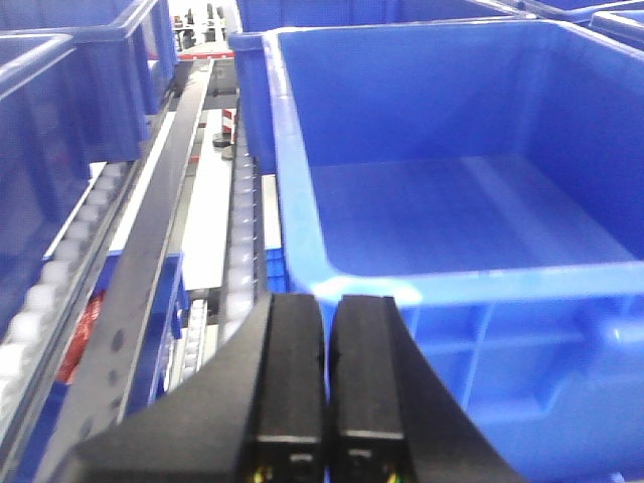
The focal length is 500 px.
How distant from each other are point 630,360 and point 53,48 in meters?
0.51

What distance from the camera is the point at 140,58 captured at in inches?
26.66

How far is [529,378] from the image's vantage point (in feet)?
0.71

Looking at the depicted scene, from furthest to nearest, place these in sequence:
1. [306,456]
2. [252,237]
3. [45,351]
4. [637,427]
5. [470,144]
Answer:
[470,144] > [252,237] > [45,351] > [637,427] > [306,456]

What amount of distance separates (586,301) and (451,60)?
42.3cm

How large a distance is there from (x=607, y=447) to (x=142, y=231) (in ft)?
1.32

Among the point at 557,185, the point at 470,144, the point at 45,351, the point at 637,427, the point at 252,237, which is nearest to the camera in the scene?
the point at 637,427

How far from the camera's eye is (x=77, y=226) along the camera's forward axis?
53.1cm

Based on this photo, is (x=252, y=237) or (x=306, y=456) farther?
(x=252, y=237)

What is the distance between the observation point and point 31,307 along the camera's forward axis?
1.417 ft

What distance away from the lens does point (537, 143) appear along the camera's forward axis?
0.58 meters

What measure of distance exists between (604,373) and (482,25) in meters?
0.44

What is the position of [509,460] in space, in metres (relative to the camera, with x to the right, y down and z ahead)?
(0.100, 0.121, 0.252)

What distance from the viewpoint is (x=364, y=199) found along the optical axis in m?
0.54

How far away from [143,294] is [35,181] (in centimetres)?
16.1

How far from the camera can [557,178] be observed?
54.9 centimetres

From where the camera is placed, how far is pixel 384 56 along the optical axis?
1.778ft

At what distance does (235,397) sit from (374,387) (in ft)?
0.08

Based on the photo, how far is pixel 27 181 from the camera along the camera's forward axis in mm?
442

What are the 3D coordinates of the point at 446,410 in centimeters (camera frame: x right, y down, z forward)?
(2.1, 3.0, 7.9)

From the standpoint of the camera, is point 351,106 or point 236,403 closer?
point 236,403

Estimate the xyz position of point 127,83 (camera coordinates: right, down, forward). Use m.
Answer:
(-0.221, -0.165, 0.603)

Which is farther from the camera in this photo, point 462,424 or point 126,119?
point 126,119
